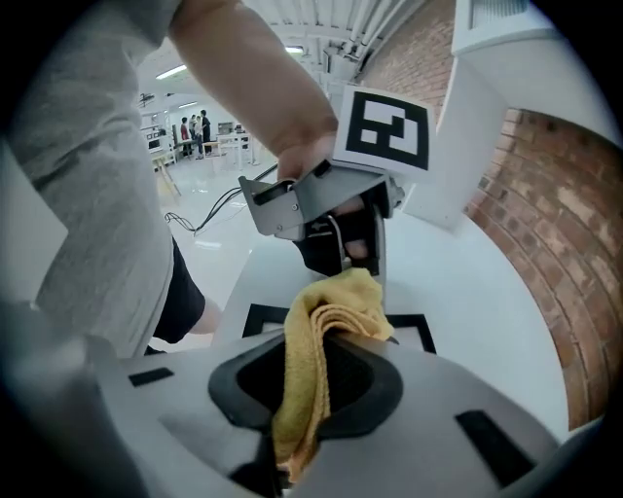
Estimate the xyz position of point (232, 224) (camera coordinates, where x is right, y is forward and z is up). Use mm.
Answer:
(-917, 1586, 346)

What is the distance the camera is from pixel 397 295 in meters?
0.182

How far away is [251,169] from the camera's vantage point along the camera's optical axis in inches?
110.79

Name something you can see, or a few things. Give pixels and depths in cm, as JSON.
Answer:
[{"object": "folded yellow cloth", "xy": [310, 370], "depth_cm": 7.3}]

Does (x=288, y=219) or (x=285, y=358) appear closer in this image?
(x=285, y=358)

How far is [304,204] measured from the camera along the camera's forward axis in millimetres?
99

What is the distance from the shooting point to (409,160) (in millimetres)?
68

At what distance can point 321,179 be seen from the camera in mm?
85

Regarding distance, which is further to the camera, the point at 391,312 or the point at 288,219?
the point at 391,312

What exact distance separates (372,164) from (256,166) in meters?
3.714

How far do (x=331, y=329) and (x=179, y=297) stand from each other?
35.4 centimetres

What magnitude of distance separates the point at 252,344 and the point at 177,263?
0.307m

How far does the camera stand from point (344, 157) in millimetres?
75

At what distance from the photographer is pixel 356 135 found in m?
0.072

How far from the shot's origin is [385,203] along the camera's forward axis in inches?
3.25

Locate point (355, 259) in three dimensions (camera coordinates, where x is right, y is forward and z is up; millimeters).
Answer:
(34, 107, -4)

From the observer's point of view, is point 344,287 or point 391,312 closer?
point 344,287

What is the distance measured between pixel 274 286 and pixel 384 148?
0.531ft
